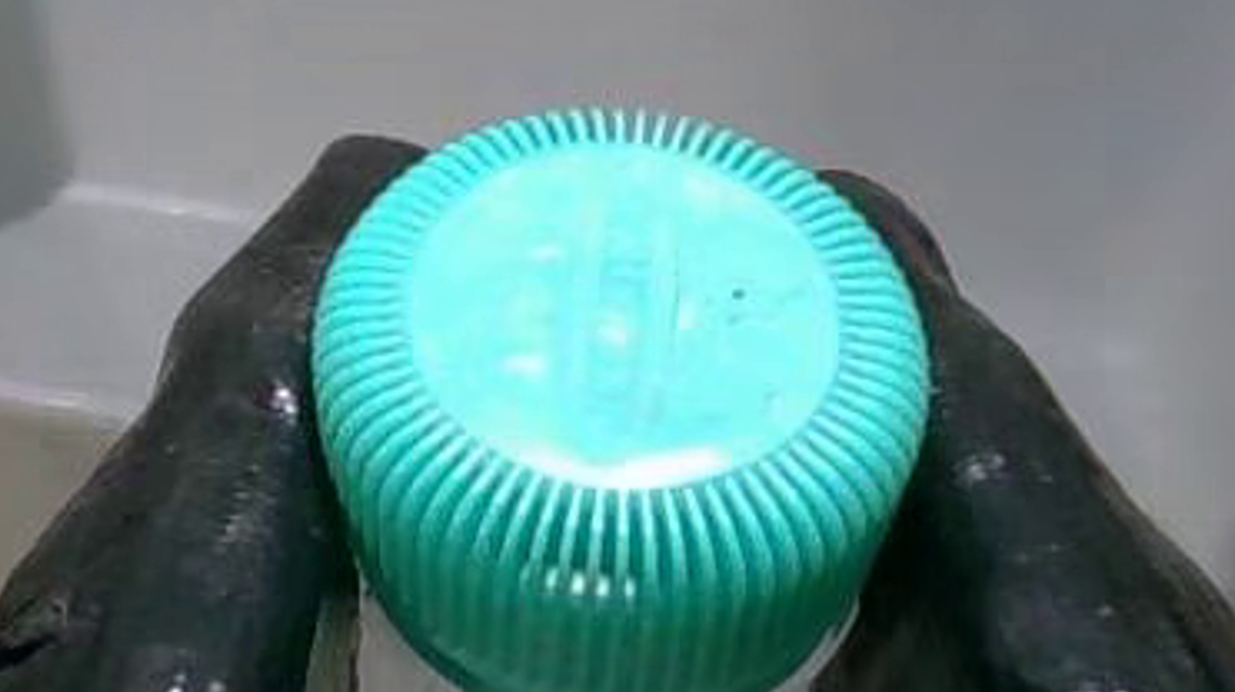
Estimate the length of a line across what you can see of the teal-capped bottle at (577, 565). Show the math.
Physical span ≈ 2.5 cm
Edge pixels: (361, 565), (867, 565)
Apparent span = 867 - 361 = 506 px
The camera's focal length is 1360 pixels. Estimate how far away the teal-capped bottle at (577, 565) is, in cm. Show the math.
Distance from the camera = focal length * physical span / apparent span = 1360 * 2.5 / 506 = 6.7 cm
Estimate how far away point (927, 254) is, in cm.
8.2
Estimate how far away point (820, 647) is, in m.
0.073
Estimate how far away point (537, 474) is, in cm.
6.4
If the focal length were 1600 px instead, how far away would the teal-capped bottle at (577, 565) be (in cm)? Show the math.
Distance from the camera = focal length * physical span / apparent span = 1600 * 2.5 / 506 = 7.9 cm
